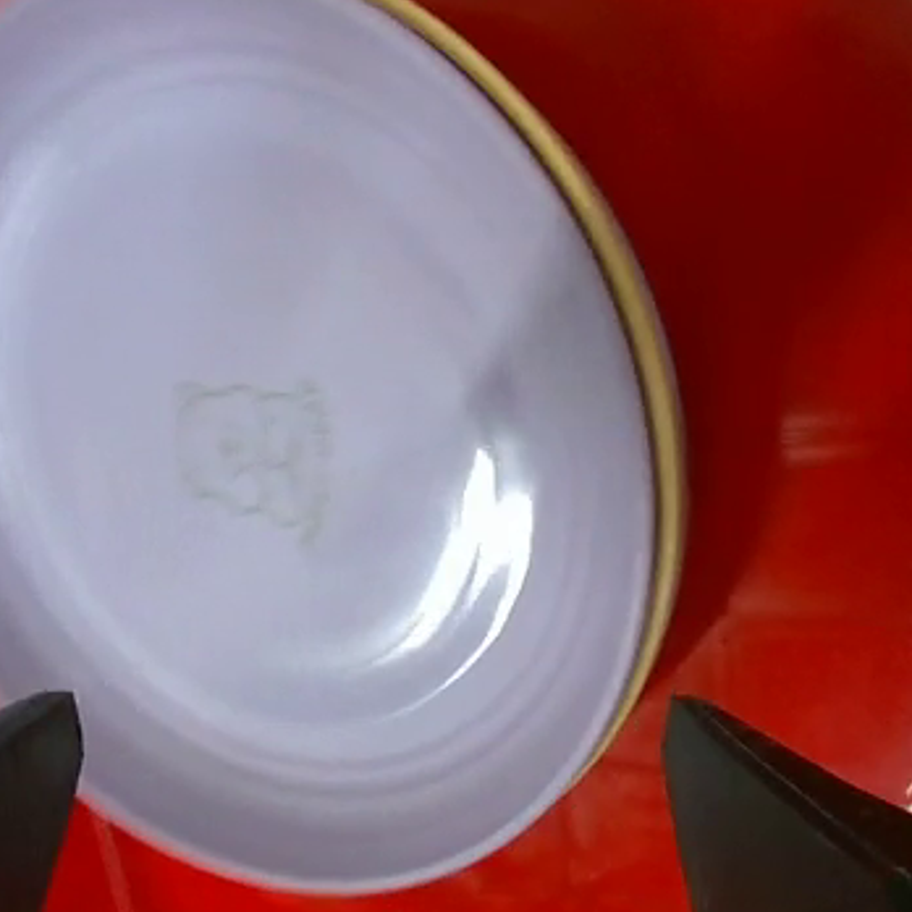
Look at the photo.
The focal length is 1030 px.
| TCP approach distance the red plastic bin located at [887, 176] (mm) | 95 |
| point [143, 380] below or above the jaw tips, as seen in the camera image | above |
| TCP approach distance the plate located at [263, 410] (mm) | 98 |
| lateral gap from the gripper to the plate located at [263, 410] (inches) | 1.1 left |
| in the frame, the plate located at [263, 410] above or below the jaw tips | above |
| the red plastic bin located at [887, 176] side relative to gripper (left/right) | right |
